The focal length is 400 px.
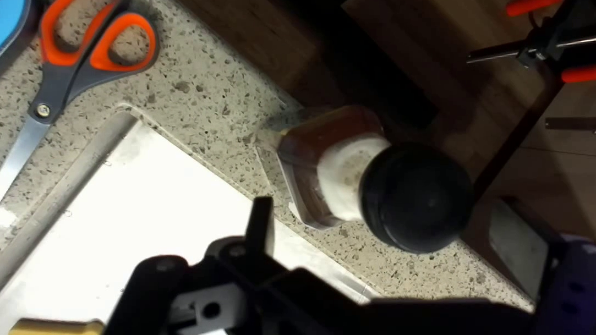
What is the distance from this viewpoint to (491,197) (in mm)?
1245

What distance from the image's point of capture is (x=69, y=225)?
45.0 centimetres

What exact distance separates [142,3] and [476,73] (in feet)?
4.121

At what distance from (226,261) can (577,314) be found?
83 millimetres

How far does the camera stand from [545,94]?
1.392m

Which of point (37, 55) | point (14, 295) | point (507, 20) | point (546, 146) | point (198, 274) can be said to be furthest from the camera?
point (507, 20)

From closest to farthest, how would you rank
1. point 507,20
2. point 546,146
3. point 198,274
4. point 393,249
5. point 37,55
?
point 198,274 → point 37,55 → point 393,249 → point 546,146 → point 507,20

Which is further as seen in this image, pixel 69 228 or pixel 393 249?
pixel 69 228

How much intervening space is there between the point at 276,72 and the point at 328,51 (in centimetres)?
17.2

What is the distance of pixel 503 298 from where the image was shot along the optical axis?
0.420 meters

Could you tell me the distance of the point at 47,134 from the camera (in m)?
0.302

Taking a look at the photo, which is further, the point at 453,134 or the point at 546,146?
the point at 453,134

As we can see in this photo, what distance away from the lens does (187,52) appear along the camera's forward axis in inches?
12.67

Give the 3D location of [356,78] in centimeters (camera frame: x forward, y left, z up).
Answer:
(124.2, -18.0, 27.5)

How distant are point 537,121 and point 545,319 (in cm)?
140.2

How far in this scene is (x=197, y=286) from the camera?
0.110 meters

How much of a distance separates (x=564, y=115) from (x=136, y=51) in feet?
4.377

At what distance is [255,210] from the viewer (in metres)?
0.143

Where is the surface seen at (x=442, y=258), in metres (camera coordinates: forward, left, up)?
(0.397, -0.144, -0.091)

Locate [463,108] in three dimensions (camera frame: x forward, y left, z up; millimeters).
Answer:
(1332, -553, 196)

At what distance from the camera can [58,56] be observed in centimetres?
29.3

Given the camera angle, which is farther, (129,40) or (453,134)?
(453,134)

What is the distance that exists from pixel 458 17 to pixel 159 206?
1.189 meters
